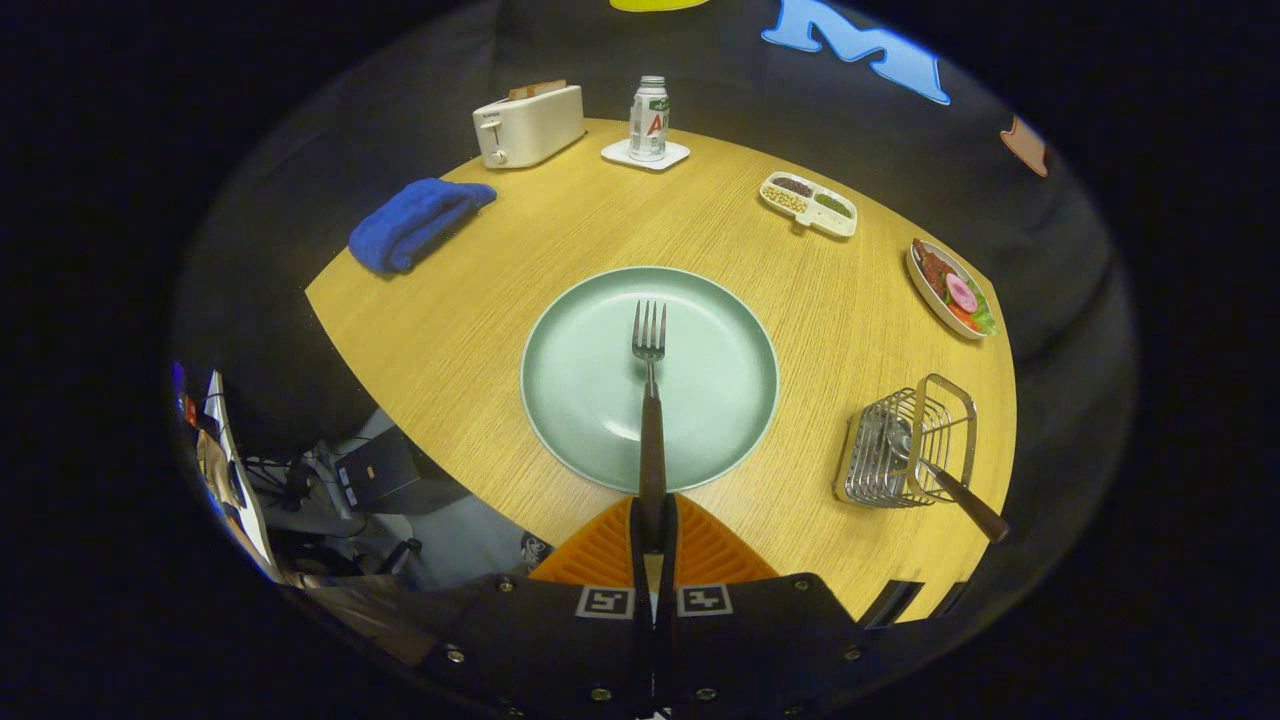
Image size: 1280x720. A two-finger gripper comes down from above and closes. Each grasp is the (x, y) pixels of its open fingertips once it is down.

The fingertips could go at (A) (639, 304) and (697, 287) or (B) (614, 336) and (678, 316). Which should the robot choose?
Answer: B

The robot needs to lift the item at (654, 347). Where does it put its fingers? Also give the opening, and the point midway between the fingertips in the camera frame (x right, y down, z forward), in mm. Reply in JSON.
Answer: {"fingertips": [[621, 332], [676, 334]], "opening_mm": 47, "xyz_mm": [2, -39, 277]}

